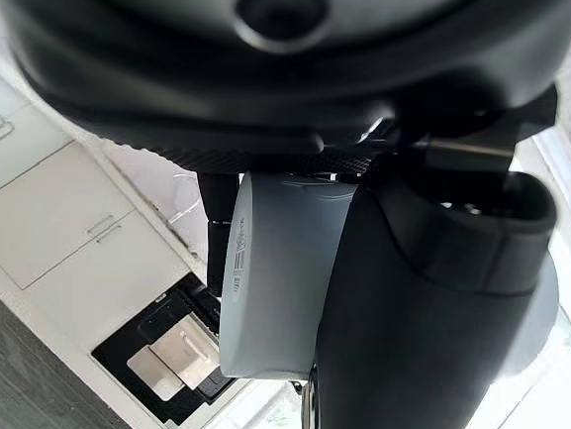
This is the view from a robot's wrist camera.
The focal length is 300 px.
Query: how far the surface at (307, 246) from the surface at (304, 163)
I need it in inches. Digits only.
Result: 1.0
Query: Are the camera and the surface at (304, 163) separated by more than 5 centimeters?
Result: Yes
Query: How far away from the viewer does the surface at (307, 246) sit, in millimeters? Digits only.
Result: 88
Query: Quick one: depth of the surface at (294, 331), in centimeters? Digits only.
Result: 8.7
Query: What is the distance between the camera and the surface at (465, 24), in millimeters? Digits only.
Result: 46
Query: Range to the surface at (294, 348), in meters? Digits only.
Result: 0.088
